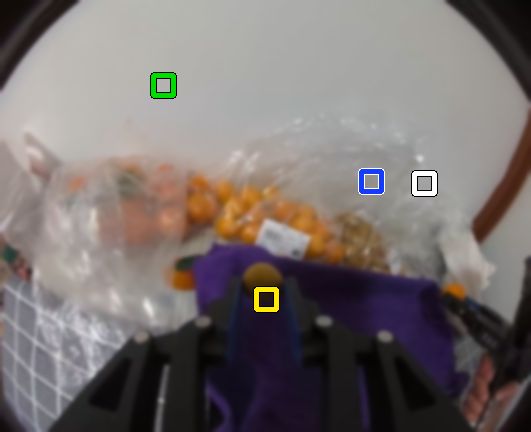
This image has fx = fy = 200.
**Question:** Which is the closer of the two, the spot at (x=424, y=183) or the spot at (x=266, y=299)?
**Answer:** the spot at (x=266, y=299)

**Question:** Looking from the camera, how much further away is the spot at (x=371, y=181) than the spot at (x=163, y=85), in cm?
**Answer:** 6.9 cm

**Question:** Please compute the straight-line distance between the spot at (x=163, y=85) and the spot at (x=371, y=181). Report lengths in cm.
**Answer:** 31.4 cm

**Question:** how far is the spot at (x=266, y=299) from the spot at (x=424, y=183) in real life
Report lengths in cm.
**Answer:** 32.7 cm

